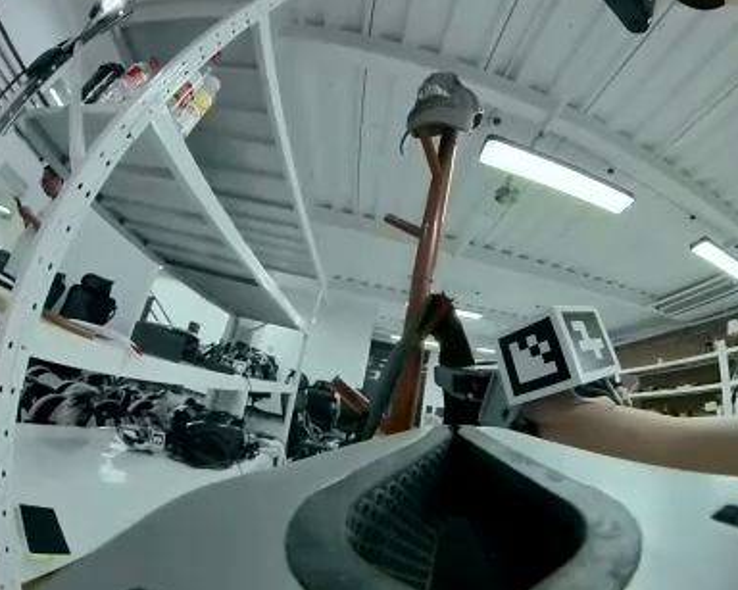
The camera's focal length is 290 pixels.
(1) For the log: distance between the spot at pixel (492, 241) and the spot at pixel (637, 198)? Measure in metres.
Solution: 1.58
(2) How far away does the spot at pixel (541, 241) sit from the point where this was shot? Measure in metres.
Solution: 2.76
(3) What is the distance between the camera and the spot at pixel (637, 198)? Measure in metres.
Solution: 1.74
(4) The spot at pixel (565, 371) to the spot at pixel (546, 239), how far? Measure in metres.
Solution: 3.14
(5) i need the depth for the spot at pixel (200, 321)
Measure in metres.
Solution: 4.67
